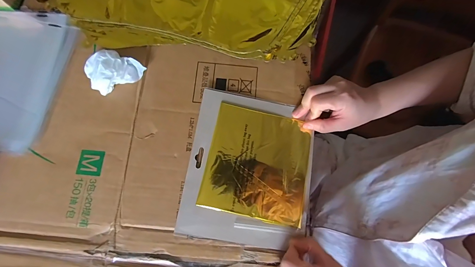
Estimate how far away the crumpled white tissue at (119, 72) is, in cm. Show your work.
Opposite edges: (91, 88), (142, 65)
Real span ~ 7.9 cm
Span in the image = sqrt((142 - 91)**2 + (88 - 65)**2) = 56 px
Focal length ~ 240 px
Depth = focal length * real span / span in the image = 240 * 7.9 / 56 = 33.9 cm
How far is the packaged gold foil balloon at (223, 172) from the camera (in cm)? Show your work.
Opposite edges: (267, 100), (236, 243)
Real span ~ 19.6 cm
Span in the image = sqrt((267 - 236)**2 + (243 - 100)**2) = 146 px
Depth = focal length * real span / span in the image = 240 * 19.6 / 146 = 32.2 cm
